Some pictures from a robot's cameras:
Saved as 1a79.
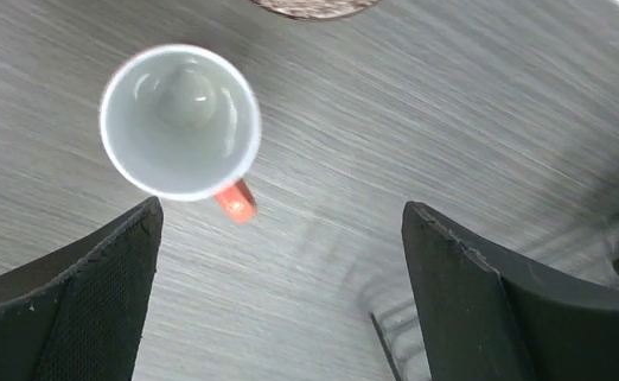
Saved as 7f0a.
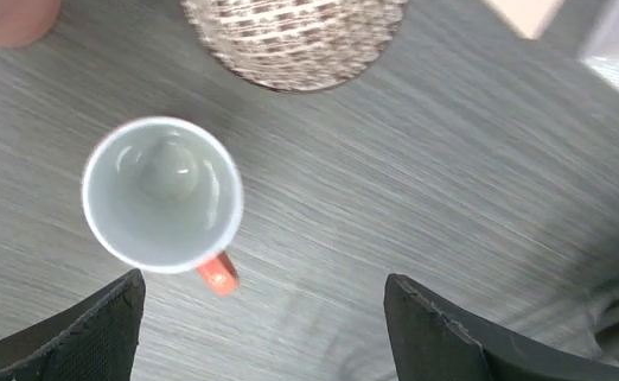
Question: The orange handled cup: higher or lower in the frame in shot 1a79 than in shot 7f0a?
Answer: Higher

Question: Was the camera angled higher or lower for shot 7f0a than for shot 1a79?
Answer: Higher

